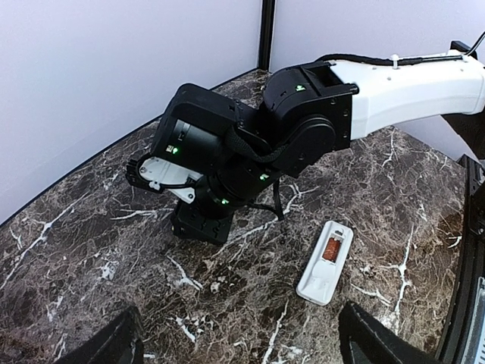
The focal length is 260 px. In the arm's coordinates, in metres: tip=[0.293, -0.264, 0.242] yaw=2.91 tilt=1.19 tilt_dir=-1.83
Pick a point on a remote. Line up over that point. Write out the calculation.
Remote: at (325, 264)
Where the gripper would land: below the picture
Gap right in the picture ≈ 0.127 m
Gap up in the picture ≈ 0.123 m
Picture right, in the arm's axes = (cos(yaw), sin(yaw)) = (cos(2.91), sin(2.91)) = (-0.973, 0.230)
Picture up, in the arm's axes = (-sin(yaw), cos(yaw)) = (-0.230, -0.973)
Move = gap right × picture right + gap up × picture up = 0.127 × (-0.973, 0.230) + 0.123 × (-0.230, -0.973) = (-0.152, -0.090) m
Goal = tip + move = (0.293, -0.264) + (-0.152, -0.090) = (0.141, -0.354) m
Distance to move = √((-0.152)² + (-0.090)²) = 0.177 m
Lined up already (within 0.02 m)? 0.177 ≥ 0.02, so no
